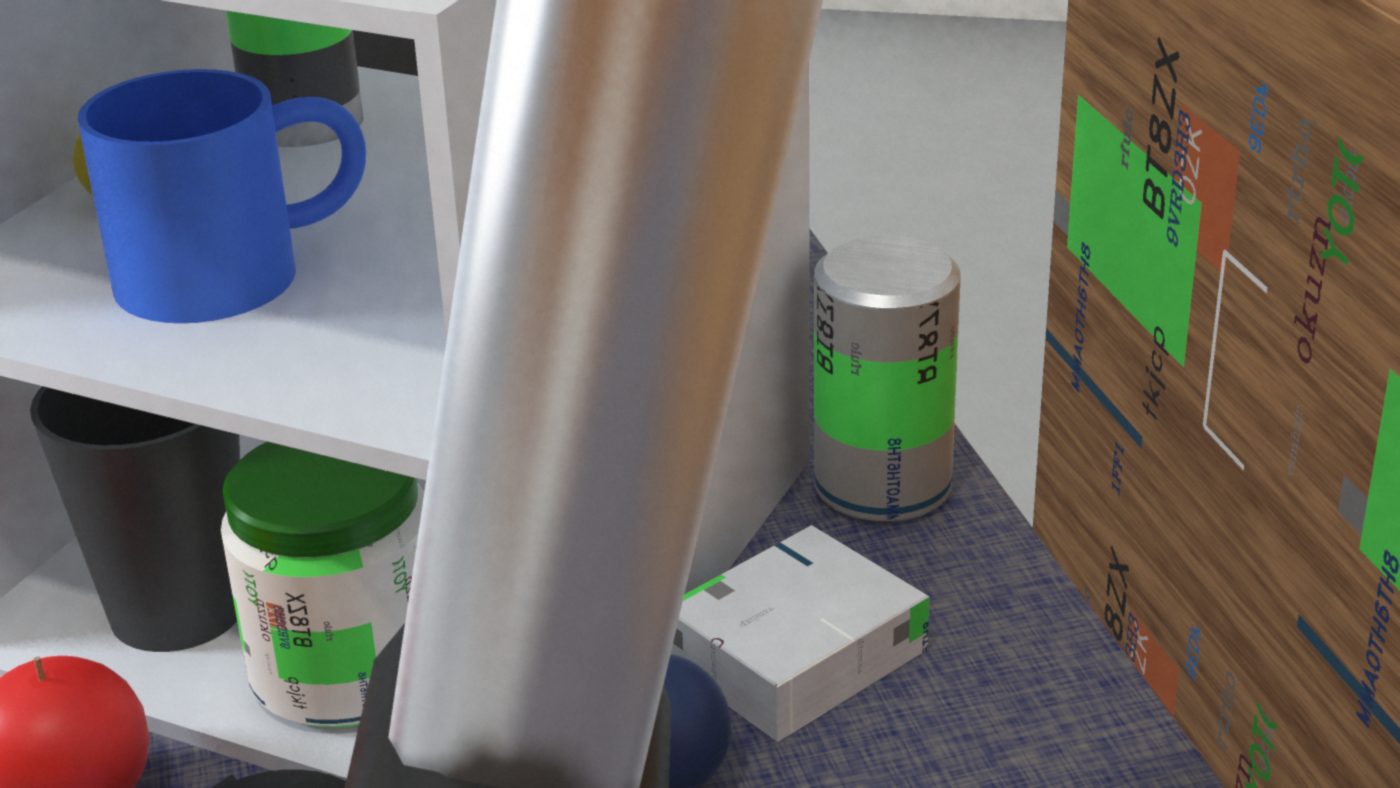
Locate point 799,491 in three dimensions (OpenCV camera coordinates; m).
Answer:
(0.048, 0.047, 0.995)

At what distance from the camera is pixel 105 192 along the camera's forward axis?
2.556ft

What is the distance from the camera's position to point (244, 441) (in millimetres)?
1032

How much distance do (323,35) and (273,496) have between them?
0.744 feet

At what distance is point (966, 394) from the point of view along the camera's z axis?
2.37 metres

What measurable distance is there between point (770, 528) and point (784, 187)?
0.17 metres

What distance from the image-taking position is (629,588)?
18.54 inches

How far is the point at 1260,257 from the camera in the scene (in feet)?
3.58

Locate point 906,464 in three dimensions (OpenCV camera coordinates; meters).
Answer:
(0.095, 0.032, 0.949)

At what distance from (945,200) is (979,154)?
0.16 m

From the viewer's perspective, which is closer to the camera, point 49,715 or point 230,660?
point 49,715

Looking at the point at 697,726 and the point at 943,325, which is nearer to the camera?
the point at 697,726

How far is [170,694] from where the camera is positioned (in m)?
0.86

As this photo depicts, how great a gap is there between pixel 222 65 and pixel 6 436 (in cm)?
21.2

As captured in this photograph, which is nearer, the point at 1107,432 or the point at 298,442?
the point at 298,442

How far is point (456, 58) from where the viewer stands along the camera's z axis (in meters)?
0.63

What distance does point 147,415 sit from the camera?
90.1cm
